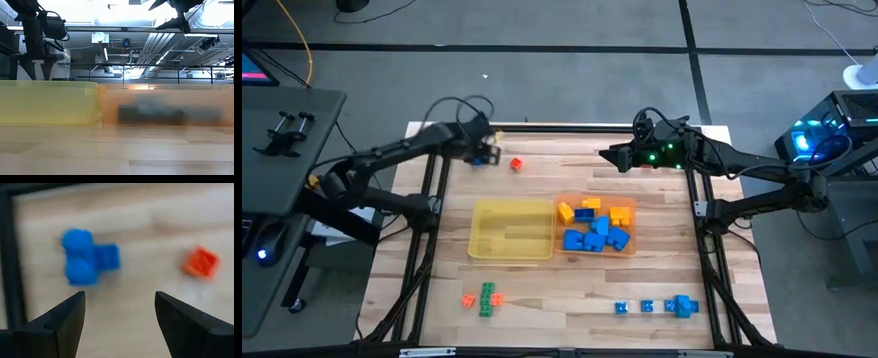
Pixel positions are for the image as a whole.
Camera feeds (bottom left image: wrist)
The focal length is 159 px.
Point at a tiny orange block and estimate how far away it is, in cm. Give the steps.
Position in the image: (200, 263)
Opposite edges: (194, 276), (208, 250)
Size in pixels = sqrt((208 - 194)^2 + (276 - 250)^2) = 30 px
Real size: about 3.7 cm
Depth = focal length * real size / size in pixels = 159 * 3.7 / 30 = 19.6 cm
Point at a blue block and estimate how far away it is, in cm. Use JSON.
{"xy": [86, 256], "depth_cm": 16.9}
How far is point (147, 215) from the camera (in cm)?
22.1
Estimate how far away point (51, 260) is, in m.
0.22
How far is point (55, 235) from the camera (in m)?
0.23
